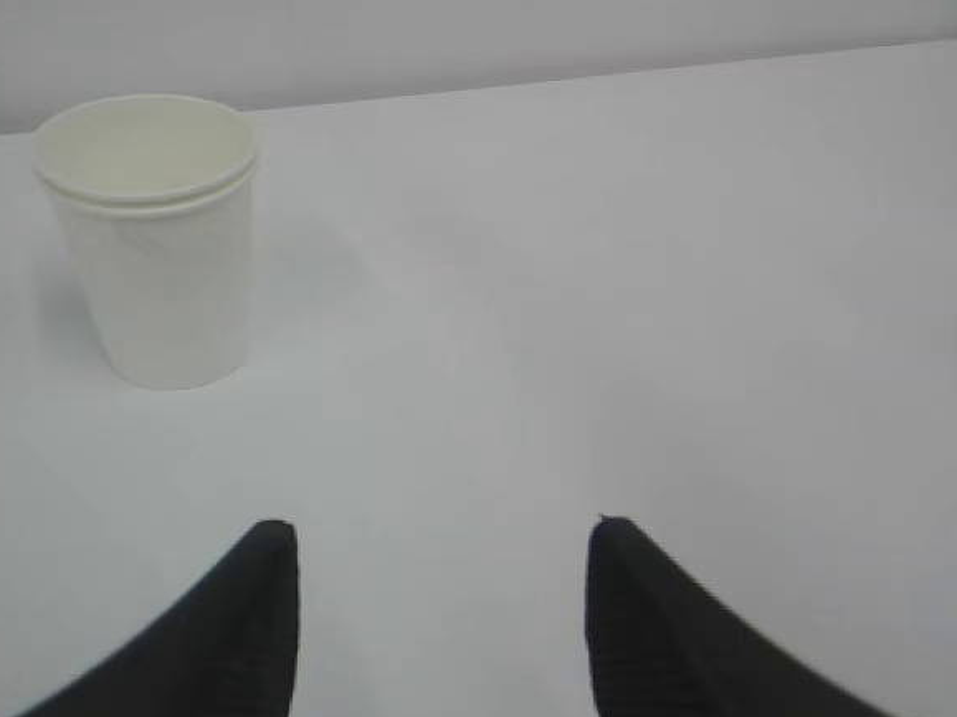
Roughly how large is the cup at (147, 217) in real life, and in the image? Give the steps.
Actual size ≈ 10.4 cm
Edge pixels: (147, 94), (147, 387)
Apparent size = 387 - 94 = 293 px
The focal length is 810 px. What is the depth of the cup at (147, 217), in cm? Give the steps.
Depth = focal length * actual size / apparent size = 810 * 10.4 / 293 = 28.8 cm
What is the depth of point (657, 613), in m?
0.090
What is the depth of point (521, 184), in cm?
44.8
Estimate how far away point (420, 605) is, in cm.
24.4
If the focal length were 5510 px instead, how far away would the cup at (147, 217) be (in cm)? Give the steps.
Depth = focal length * actual size / apparent size = 5510 * 10.4 / 293 = 195.6 cm
